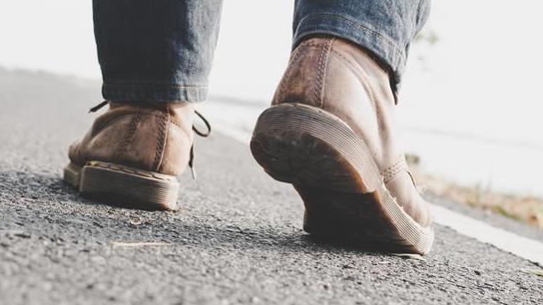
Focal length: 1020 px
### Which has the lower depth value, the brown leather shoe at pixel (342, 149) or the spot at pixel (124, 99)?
brown leather shoe at pixel (342, 149)

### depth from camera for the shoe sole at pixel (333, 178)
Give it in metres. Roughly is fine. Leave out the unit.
1.00

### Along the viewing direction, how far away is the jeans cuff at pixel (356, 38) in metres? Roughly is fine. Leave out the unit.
1.04

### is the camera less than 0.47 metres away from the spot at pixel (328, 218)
no

